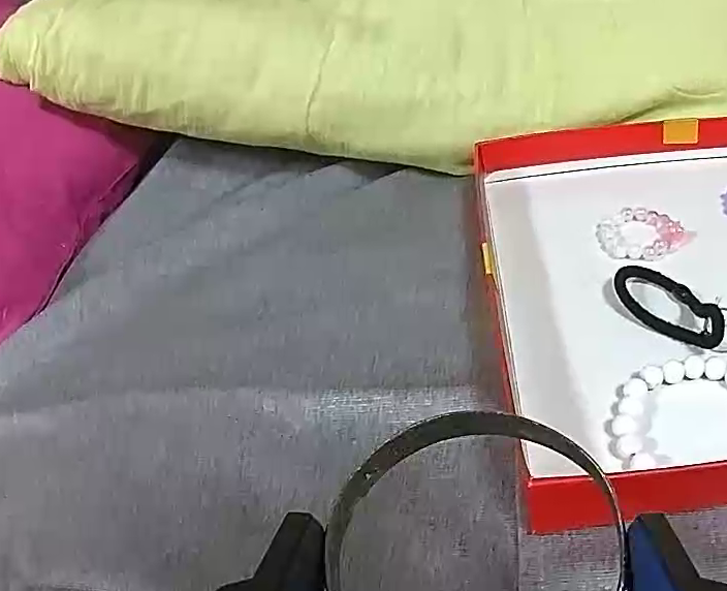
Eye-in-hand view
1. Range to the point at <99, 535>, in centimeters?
24.3 centimeters.
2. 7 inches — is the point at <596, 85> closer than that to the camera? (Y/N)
N
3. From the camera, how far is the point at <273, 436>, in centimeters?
Somewhere near 26.8 centimeters.
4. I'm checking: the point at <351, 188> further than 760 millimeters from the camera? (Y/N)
N
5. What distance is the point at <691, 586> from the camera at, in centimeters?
Around 8.0 centimeters.
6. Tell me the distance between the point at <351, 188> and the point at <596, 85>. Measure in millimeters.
roughly 182 millimeters
